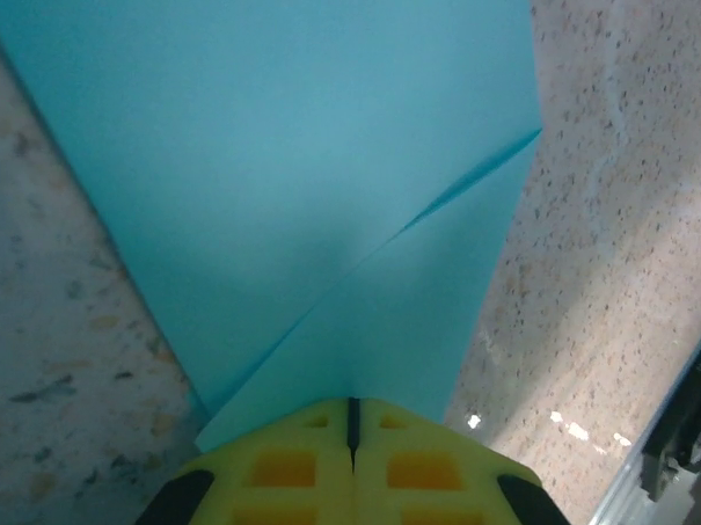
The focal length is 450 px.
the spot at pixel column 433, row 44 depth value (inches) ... 3.3
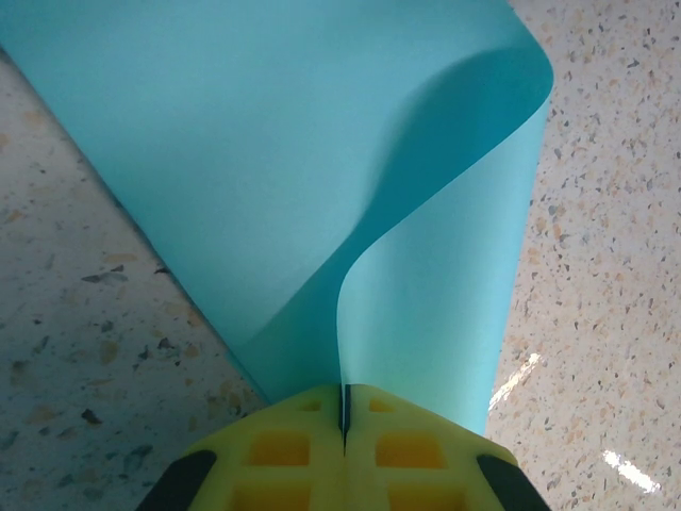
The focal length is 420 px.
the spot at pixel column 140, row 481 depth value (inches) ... 3.1
